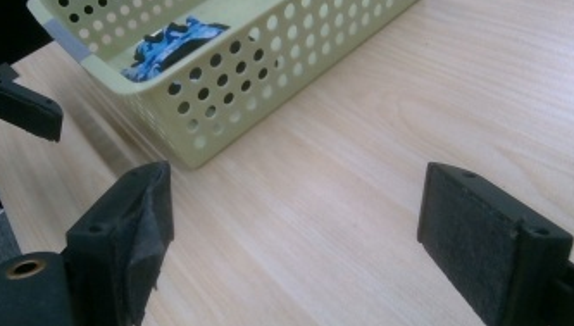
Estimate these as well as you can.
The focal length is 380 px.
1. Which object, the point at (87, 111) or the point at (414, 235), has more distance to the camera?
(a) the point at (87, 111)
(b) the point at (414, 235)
(a) the point at (87, 111)
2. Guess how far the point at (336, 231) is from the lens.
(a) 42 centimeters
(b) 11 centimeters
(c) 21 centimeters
(c) 21 centimeters
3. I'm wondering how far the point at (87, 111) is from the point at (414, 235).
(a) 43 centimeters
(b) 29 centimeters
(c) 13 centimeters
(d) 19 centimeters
(b) 29 centimeters
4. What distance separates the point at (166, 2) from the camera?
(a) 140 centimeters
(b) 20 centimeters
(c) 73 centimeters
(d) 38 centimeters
(d) 38 centimeters
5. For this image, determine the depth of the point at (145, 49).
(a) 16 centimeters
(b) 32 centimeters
(b) 32 centimeters
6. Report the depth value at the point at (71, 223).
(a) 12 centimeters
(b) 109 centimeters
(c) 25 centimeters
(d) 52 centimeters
(c) 25 centimeters
